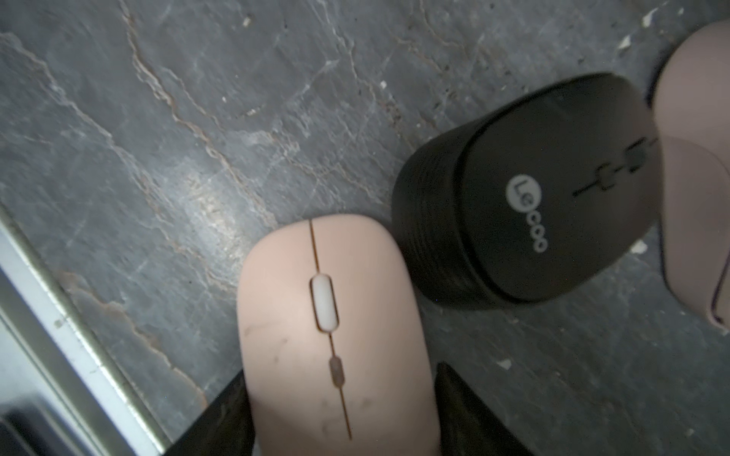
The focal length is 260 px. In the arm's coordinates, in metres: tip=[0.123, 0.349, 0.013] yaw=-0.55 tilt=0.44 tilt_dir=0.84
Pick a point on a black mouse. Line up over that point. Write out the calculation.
Black mouse: pixel (525, 205)
Spot straight below the gripper: (351, 366)
Gap right in the picture ≈ 0.043 m
Gap up in the picture ≈ 0.057 m
Picture right, in the arm's axes = (cos(yaw), sin(yaw)) = (cos(-0.55), sin(-0.55)) = (0.853, -0.523)
Picture up, in the arm's axes = (-sin(yaw), cos(yaw)) = (0.523, 0.853)
Move = gap right · picture right + gap up · picture up = 0.043 · (0.853, -0.523) + 0.057 · (0.523, 0.853) = (0.066, 0.026) m
Goal = tip + move = (0.123, 0.349) + (0.066, 0.026) = (0.189, 0.375) m
Distance to move = √(0.066² + 0.026²) = 0.071 m
Lined up before the move (within 0.02 m)? 0.071 ≥ 0.02, so no
